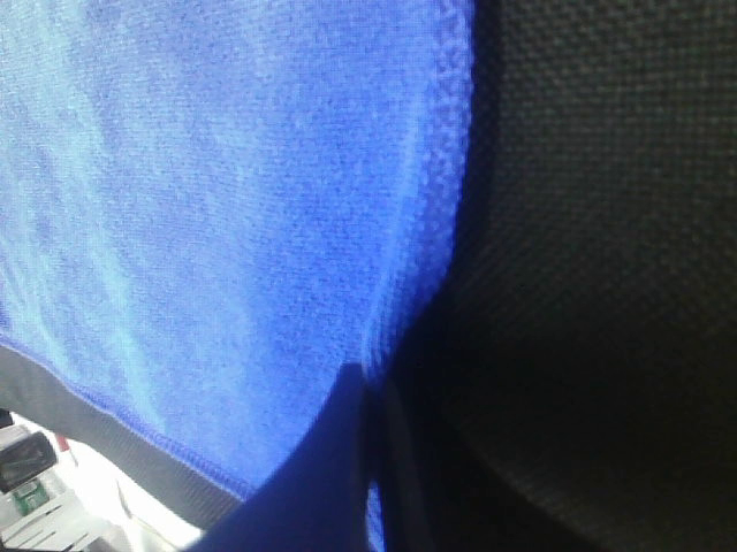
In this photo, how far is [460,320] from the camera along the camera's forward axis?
0.355ft

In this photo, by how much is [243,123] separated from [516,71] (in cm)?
6.4

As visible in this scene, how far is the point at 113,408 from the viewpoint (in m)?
0.227

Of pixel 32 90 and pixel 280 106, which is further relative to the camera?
pixel 32 90

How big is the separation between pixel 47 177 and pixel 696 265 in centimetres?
18.8

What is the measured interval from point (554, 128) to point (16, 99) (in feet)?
0.558

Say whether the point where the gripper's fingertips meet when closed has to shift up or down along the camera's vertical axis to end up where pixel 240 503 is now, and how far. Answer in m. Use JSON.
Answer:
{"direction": "down", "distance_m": 0.049}

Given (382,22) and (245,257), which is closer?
(382,22)

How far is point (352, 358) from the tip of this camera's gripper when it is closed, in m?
0.012

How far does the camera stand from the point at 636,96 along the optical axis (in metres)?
0.076

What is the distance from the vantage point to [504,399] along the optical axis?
10.9cm

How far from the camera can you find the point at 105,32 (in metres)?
0.142

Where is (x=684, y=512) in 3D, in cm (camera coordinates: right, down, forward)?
(5.2, 4.2, 9.5)

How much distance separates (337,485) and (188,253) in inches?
3.93

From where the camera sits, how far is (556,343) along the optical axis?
9.8 cm

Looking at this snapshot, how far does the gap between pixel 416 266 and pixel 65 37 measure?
116mm

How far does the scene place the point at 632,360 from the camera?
0.298 ft

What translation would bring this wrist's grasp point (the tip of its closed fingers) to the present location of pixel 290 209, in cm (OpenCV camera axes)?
(-1.7, -4.1, 0.6)

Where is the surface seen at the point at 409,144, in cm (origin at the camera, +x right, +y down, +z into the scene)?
(0.7, -2.0, 10.2)

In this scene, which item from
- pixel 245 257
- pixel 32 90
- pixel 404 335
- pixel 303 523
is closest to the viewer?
pixel 303 523

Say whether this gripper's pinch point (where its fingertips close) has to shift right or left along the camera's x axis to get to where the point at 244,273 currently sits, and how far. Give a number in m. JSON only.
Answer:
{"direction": "left", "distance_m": 0.031}

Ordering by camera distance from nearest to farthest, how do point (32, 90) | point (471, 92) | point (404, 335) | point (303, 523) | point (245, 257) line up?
point (303, 523) < point (471, 92) < point (404, 335) < point (245, 257) < point (32, 90)

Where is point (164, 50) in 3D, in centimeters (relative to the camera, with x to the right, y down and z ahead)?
(-4.7, -4.7, 13.2)

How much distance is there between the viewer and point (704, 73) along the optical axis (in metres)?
0.071

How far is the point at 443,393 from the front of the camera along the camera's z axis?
0.385ft

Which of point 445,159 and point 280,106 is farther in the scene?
point 280,106

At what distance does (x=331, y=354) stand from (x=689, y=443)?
0.237 ft
